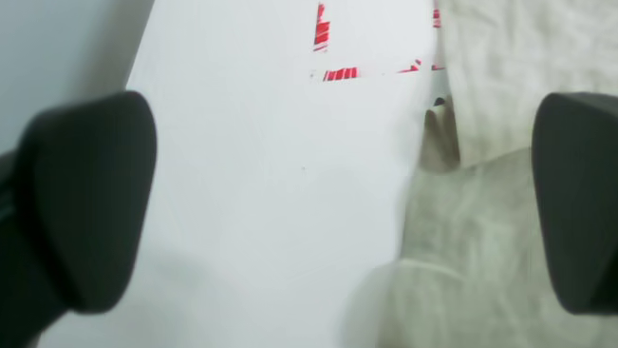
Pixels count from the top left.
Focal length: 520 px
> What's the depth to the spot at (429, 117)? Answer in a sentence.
I'd say 10.5 in.
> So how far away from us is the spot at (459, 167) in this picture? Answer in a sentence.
That's 9.7 in.
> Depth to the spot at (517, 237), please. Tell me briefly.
8.6 in.
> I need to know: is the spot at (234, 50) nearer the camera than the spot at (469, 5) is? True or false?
false
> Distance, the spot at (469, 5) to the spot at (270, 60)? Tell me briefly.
Roughly 5.1 in.
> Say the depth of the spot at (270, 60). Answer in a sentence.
The camera is 13.2 in from the spot at (270, 60).
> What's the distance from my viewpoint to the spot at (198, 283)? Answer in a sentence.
I'd estimate 11.1 in.
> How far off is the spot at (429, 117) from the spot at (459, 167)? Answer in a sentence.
I get 1.4 in.
